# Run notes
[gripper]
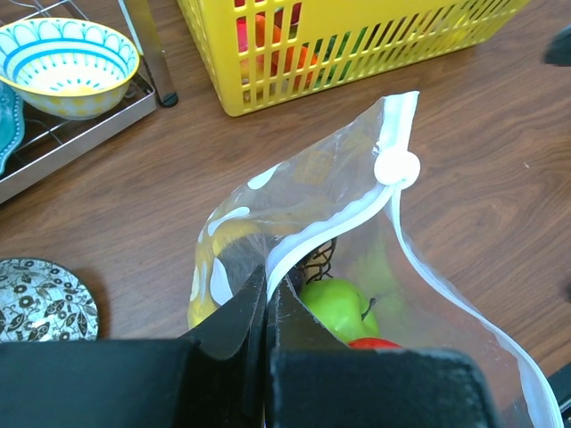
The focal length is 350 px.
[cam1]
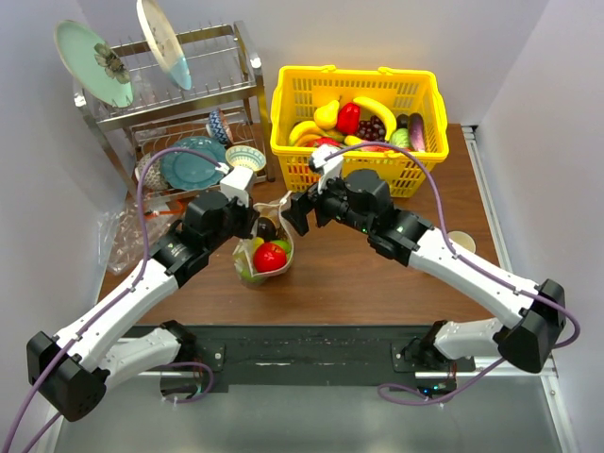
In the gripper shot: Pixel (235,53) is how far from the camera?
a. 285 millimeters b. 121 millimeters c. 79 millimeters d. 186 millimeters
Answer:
a.
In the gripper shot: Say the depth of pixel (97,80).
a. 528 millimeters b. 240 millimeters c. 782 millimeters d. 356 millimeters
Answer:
d.
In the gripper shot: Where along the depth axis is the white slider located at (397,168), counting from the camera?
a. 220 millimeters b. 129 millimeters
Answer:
b.
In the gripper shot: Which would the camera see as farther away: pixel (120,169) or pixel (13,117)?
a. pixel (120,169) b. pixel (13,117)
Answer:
a.
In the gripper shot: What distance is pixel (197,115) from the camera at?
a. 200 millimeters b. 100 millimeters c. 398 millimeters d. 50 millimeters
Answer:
c.
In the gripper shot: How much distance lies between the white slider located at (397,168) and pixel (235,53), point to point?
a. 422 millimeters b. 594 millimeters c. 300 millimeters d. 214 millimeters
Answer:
d.
